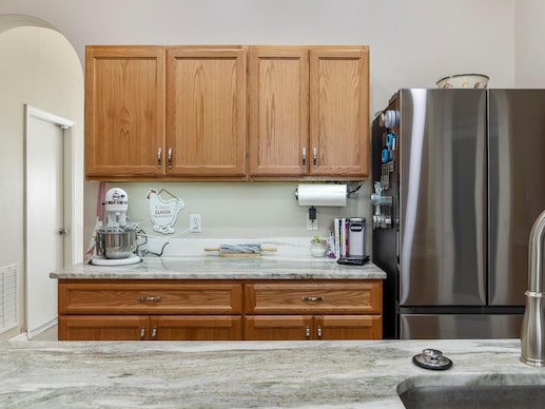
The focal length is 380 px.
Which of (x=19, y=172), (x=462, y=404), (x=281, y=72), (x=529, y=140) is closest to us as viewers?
(x=462, y=404)

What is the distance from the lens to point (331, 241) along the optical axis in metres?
2.69

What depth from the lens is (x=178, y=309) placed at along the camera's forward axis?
7.15ft

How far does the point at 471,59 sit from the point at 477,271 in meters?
1.65

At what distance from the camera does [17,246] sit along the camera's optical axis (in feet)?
11.4

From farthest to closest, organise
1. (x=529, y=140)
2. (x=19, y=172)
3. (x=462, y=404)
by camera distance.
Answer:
1. (x=19, y=172)
2. (x=529, y=140)
3. (x=462, y=404)

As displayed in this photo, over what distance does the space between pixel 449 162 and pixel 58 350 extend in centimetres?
190

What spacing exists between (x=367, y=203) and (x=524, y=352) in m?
1.97

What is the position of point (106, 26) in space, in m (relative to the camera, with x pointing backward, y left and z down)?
(-2.79, 1.20, -1.29)

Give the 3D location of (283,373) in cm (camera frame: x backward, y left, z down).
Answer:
(-78, -2, 34)

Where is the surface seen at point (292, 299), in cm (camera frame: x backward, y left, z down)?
(-216, -12, 54)

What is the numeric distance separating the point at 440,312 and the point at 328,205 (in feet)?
3.18

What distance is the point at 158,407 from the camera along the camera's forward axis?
26.0 inches

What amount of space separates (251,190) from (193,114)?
0.68 meters

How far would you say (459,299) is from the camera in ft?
6.60

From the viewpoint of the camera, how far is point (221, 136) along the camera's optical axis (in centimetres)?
246

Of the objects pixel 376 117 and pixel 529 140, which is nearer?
pixel 529 140

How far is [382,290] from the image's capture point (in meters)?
2.16

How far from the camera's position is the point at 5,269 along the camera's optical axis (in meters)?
3.32

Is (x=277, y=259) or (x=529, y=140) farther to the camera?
(x=277, y=259)

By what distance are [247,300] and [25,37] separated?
128 inches

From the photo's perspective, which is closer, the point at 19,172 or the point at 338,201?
the point at 338,201

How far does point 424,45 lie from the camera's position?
2.72 m
